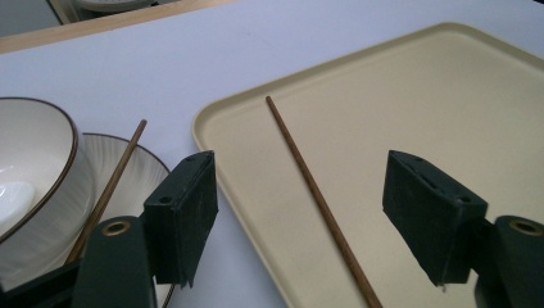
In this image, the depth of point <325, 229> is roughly 7.4 inches.
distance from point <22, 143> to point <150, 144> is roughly 3.3 inches
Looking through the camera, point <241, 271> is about 6.8 inches away.
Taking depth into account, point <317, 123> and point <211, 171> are 6.8 inches apart.
